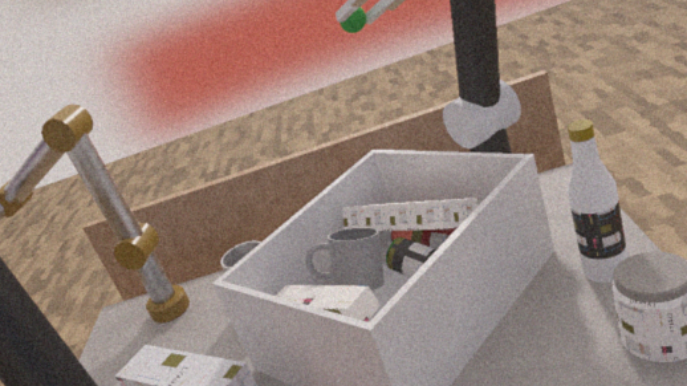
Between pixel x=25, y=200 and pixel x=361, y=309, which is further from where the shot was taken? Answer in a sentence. In terms of distance to the camera, between pixel x=361, y=309 and pixel x=25, y=200 the larger belongs to pixel x=25, y=200.
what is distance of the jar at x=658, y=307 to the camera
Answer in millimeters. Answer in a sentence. The camera sees the jar at x=658, y=307 at a depth of 772 mm.
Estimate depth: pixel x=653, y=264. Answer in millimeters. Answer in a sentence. The depth of pixel x=653, y=264 is 809 mm.
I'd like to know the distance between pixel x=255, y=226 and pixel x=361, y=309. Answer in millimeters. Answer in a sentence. Pixel x=361, y=309 lies at a distance from pixel x=255, y=226 of about 607 mm.
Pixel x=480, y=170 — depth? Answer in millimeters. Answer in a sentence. Pixel x=480, y=170 appears at a camera distance of 1054 mm.
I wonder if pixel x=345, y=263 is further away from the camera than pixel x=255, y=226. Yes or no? no
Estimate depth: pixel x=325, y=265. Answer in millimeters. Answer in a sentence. In this image, the depth of pixel x=325, y=265 is roughly 1111 mm.
